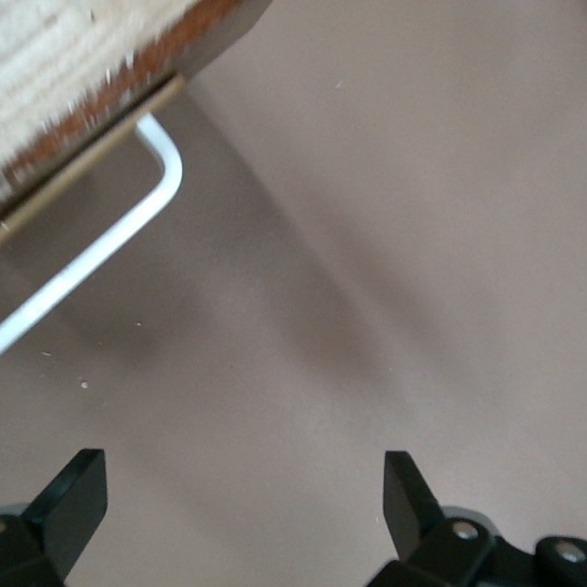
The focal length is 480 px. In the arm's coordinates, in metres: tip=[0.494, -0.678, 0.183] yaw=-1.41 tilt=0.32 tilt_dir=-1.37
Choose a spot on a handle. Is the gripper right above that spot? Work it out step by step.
Handle: at (64, 287)
Where the gripper would land: (177, 368)
Offset right in the image ≈ -0.073 m
Offset up in the image ≈ 0.061 m
Image right, in the arm's axes = (cos(yaw), sin(yaw)) = (cos(-1.41), sin(-1.41)) = (0.160, -0.987)
Image up, in the arm's axes = (-sin(yaw), cos(yaw)) = (0.987, 0.160)
Move = offset right · image right + offset up · image up = -0.073 · (0.160, -0.987) + 0.061 · (0.987, 0.160) = (0.049, 0.082) m
Goal = tip + move = (0.494, -0.678) + (0.049, 0.082) = (0.543, -0.596) m
Length of the move = √(0.049² + 0.082²) = 0.096 m
Lined up (within 0.02 m)? 0.096 ≥ 0.02, so no
